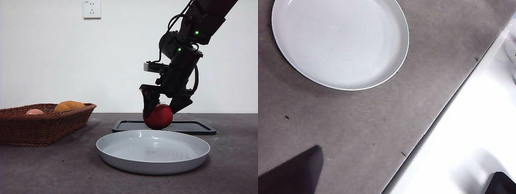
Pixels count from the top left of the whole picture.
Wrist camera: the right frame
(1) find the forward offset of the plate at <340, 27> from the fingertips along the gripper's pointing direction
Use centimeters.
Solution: 29.6 centimeters or so.
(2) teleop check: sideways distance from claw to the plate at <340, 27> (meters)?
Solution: I'd say 0.123 meters left.
